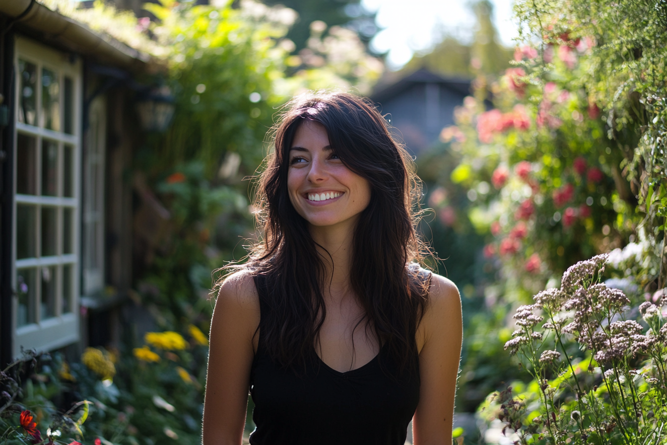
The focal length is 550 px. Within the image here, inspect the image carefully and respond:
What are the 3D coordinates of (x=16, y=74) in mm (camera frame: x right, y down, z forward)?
(-1694, -792, 2932)

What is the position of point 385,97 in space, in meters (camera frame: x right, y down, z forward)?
(1.40, -3.39, 14.84)

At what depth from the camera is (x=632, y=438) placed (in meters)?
1.44

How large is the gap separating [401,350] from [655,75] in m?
1.08

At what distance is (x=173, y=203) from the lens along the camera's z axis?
4.70 metres

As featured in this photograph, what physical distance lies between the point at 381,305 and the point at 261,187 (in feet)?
1.93

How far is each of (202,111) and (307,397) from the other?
11.8 ft

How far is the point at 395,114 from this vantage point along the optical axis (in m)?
14.9

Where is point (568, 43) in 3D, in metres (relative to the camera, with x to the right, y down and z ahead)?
(0.78, -0.59, 1.82)

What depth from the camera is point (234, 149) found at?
490 cm

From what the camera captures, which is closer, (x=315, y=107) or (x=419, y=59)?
(x=315, y=107)

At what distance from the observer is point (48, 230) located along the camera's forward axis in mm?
3414

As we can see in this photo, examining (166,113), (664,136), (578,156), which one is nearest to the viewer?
(664,136)

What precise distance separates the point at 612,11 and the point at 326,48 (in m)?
7.17

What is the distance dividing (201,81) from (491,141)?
268cm

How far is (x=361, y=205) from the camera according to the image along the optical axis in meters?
1.78

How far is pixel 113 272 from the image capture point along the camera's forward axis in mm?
4672

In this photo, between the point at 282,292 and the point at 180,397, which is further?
the point at 180,397

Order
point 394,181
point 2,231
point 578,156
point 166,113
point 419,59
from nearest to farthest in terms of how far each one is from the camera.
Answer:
point 394,181 < point 2,231 < point 578,156 < point 166,113 < point 419,59

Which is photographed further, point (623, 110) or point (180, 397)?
point (180, 397)

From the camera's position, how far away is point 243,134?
4.76 meters

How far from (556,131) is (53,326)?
3.48m

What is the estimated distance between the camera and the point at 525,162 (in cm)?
429
